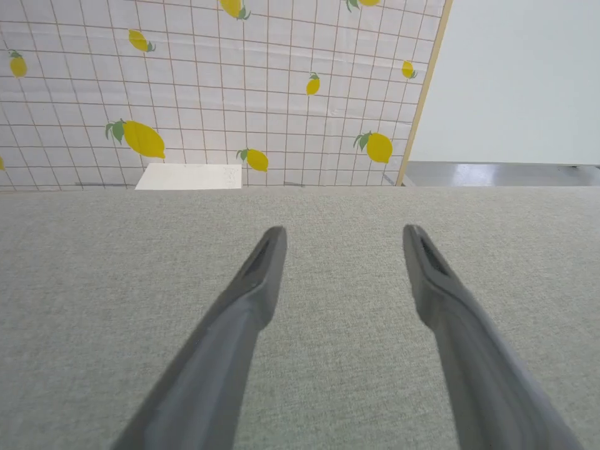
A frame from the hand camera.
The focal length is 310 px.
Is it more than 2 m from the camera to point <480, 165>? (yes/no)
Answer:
no
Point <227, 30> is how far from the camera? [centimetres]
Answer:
Close to 63 cm.
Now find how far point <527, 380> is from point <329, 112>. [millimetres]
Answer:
My estimate is 778 mm.
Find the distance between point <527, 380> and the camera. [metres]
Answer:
Close to 0.05 m.
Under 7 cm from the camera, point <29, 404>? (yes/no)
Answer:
no
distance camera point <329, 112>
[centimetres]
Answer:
Its depth is about 76 cm.
